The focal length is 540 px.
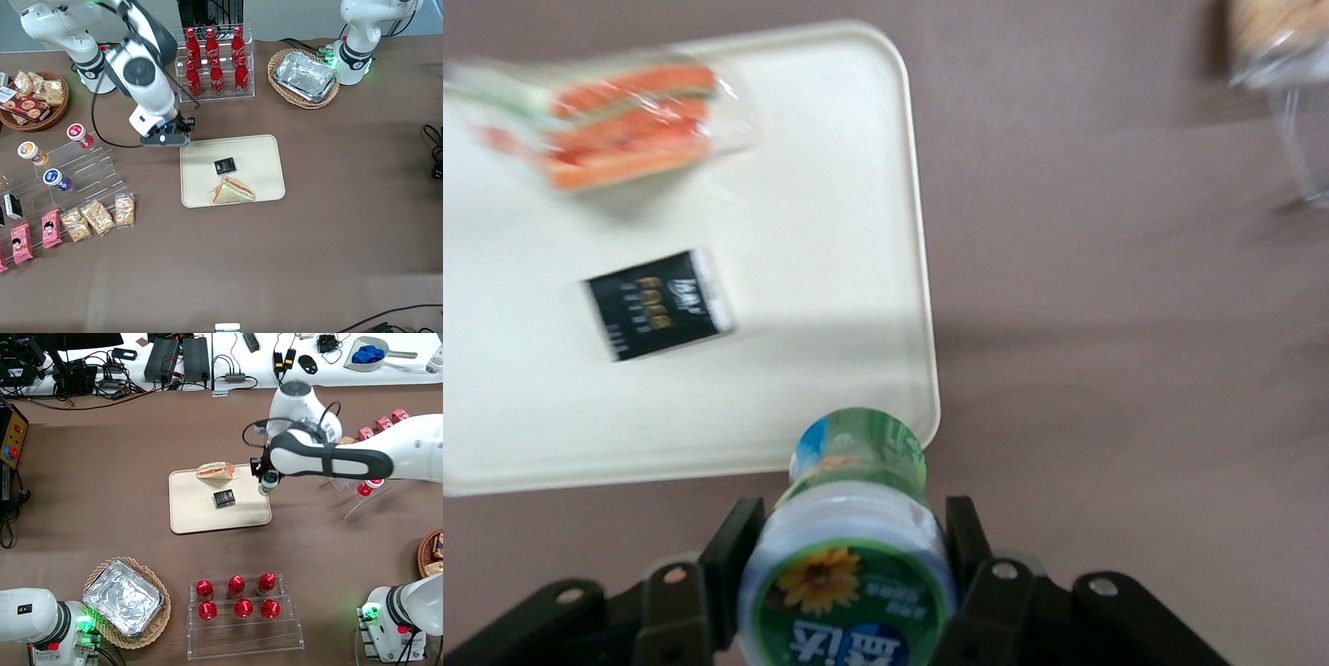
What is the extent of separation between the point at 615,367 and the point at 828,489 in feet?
0.936

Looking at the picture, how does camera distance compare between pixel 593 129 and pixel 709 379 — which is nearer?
pixel 593 129

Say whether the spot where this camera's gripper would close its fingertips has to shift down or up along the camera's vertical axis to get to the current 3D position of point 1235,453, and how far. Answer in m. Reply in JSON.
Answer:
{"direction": "down", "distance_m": 0.027}

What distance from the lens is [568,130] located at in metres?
0.262

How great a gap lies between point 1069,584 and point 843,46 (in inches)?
15.35

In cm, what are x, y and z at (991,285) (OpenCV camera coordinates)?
(6.3, -3.1, 33.9)

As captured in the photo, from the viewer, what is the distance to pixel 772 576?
121mm

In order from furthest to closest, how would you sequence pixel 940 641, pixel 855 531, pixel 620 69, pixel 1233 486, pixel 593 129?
pixel 1233 486 → pixel 620 69 → pixel 593 129 → pixel 855 531 → pixel 940 641

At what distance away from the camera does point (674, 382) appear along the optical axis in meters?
0.361

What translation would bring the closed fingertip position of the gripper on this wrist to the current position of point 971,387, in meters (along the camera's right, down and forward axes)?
(0.062, -0.018, 0.200)

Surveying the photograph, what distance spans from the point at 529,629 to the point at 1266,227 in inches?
15.28

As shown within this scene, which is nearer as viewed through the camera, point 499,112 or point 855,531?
point 855,531

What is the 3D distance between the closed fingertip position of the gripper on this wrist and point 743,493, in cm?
25.3

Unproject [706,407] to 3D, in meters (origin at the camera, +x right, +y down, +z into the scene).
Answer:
(-0.127, 0.050, 0.364)

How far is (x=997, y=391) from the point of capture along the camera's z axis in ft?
1.164

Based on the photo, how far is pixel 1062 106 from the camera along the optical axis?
0.312m

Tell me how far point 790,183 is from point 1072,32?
0.185 m

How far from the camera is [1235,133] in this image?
31.0cm

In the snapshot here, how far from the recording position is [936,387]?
348 mm

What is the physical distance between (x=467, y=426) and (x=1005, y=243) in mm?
396

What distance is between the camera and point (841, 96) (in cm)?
31.5

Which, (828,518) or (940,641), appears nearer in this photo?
(940,641)

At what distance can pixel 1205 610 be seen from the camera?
385 mm

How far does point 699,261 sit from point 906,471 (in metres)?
0.220

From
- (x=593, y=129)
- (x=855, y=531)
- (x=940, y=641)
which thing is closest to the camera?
(x=940, y=641)

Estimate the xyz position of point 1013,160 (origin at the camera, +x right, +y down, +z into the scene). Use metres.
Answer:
(0.073, -0.104, 0.321)

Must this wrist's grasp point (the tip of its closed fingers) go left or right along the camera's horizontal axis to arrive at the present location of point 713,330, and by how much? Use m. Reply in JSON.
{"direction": "left", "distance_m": 0.098}
